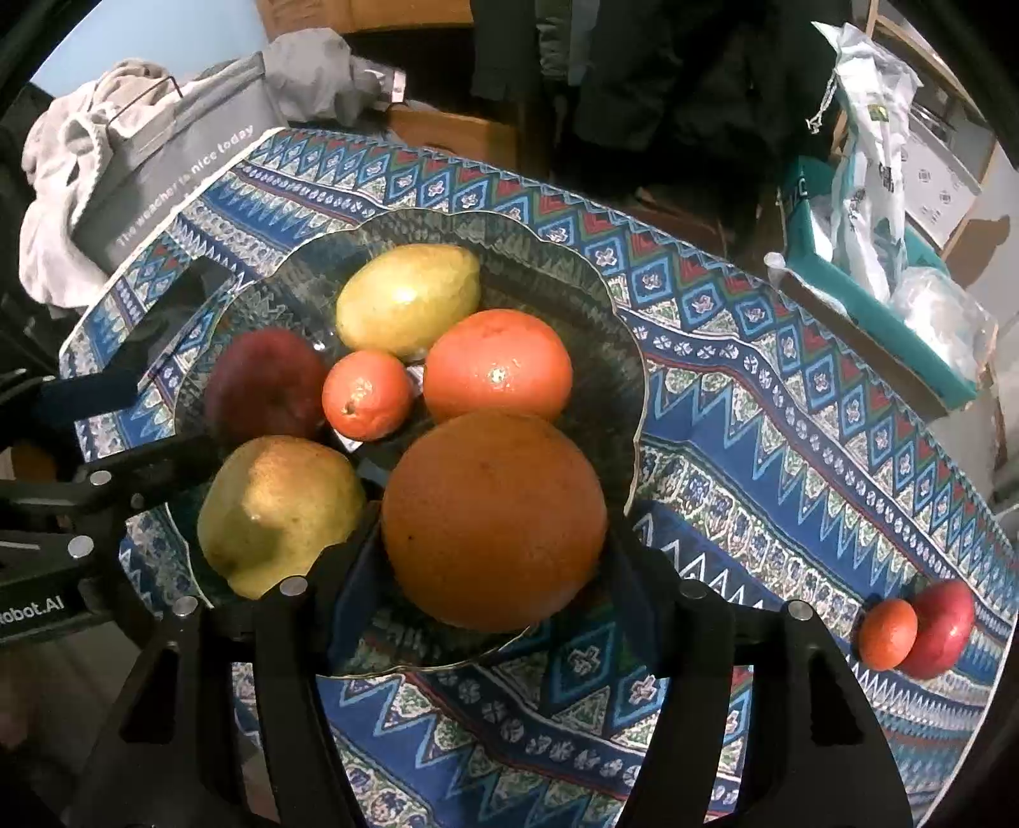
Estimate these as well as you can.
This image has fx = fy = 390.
Were the photo reflected across its vertical midline, where would the red apple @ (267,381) end up, right or left? right
If you index the photo as a matrix with rows counted from the top, does the red apple sit in an earlier row than the large bright orange @ (493,507)? yes
If a curtain were drawn across the photo starting from the left edge, would the red apple be hidden before the centre is? yes
If you swept your eyes down from the top edge of the picture, which of the large bright orange @ (493,507) or the red apple would you come to first? the red apple
Would the small orange @ (366,392) take up more of the picture if it were relocated to the large bright orange @ (493,507)'s position? yes
